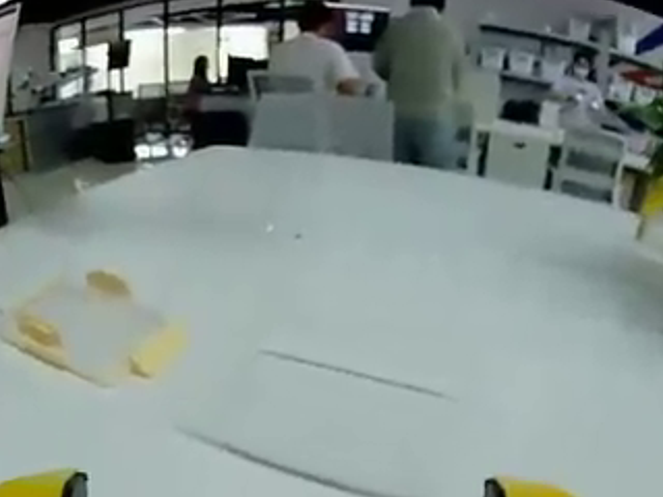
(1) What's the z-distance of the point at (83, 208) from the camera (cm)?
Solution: Approximately 68.9 centimeters
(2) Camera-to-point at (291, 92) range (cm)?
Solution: Approximately 219.2 centimeters
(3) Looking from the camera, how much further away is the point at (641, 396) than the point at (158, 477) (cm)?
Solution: Approximately 8.9 centimeters
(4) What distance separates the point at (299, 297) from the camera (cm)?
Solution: Approximately 44.1 centimeters
